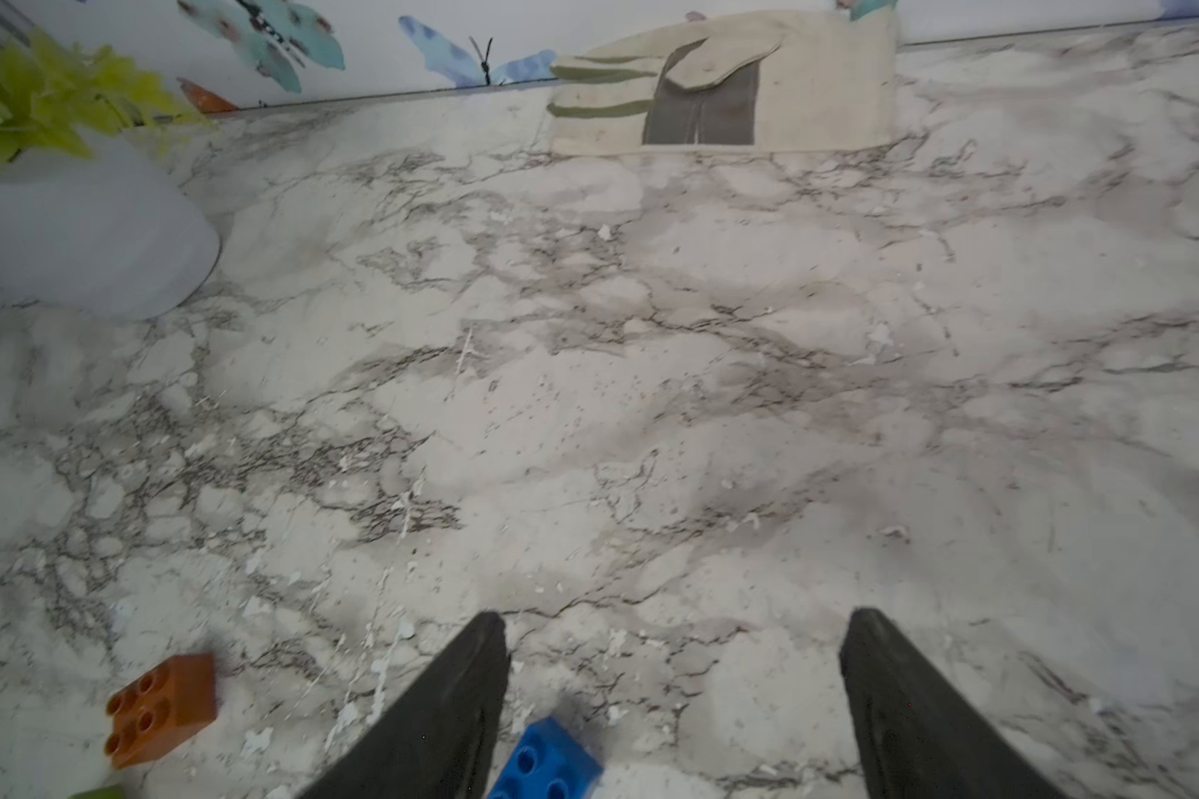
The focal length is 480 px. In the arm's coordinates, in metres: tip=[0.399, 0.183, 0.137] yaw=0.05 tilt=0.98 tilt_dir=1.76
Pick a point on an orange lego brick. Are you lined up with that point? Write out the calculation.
Orange lego brick: pixel (163, 705)
Going straight down, the gripper lands at: (723, 648)
Gap right in the picture ≈ -0.261 m
Gap up in the picture ≈ -0.025 m
Picture right, in the arm's axes = (cos(yaw), sin(yaw)) = (cos(0.05), sin(0.05)) = (0.999, 0.050)
Picture up, in the arm's axes = (-sin(yaw), cos(yaw)) = (-0.050, 0.999)
Move = gap right * picture right + gap up * picture up = -0.261 * (0.999, 0.050) + (-0.025) * (-0.050, 0.999) = (-0.259, -0.038) m
New position = tip + move = (0.399, 0.183) + (-0.259, -0.038) = (0.140, 0.145) m
Length of the move = sqrt((-0.259)^2 + (-0.038)^2) = 0.262 m
Lined up (within 0.02 m)? 0.262 >= 0.02, so no
